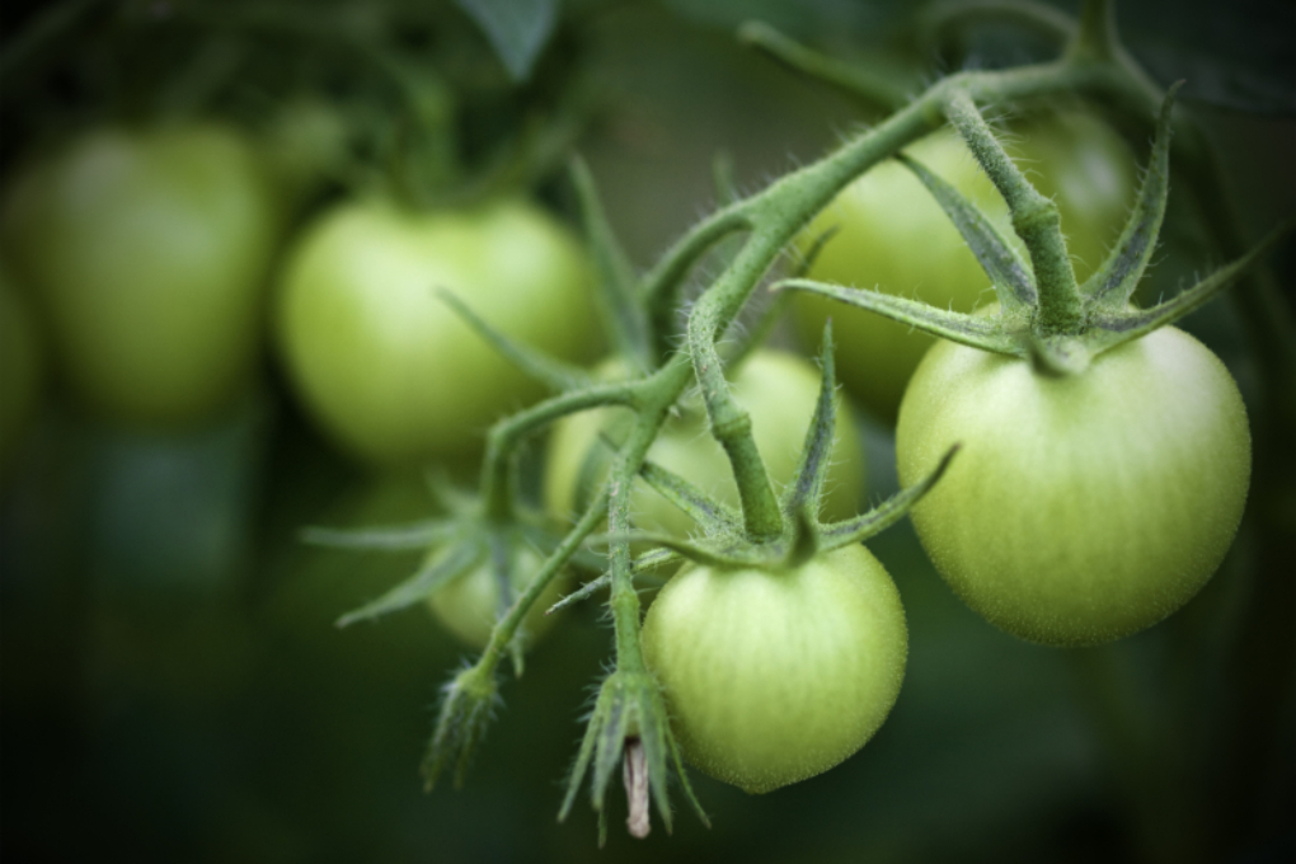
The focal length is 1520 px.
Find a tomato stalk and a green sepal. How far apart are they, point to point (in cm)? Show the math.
Tomato stalk: at (1026, 221), depth ≈ 19.1 cm
Green sepal: at (919, 315), depth ≈ 19.5 cm
Difference across the image ≈ 1.7 cm
Depth difference = 19.5 − 19.1 = 0.4 cm
Total distance = √(difference across the image² + depth difference²) = √(1.7² + 0.4²) = 1.7 cm
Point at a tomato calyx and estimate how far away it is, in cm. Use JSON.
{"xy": [793, 506], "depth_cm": 19.8}
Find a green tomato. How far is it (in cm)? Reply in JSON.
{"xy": [1078, 483], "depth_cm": 18.5}
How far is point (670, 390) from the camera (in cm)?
21.5
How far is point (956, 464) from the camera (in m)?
0.19
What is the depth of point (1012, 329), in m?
0.20
